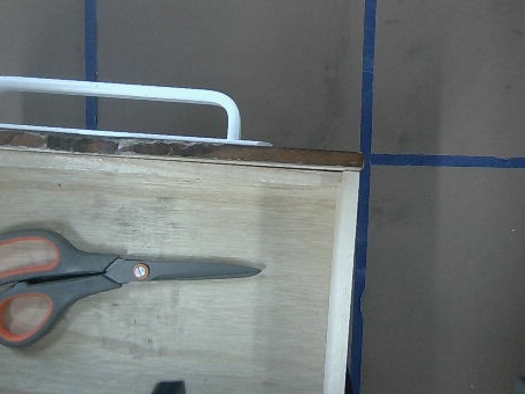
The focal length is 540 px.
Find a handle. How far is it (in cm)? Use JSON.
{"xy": [34, 253], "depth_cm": 36.3}
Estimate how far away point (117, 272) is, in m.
0.364
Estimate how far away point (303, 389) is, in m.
0.375
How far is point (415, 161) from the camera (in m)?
0.483
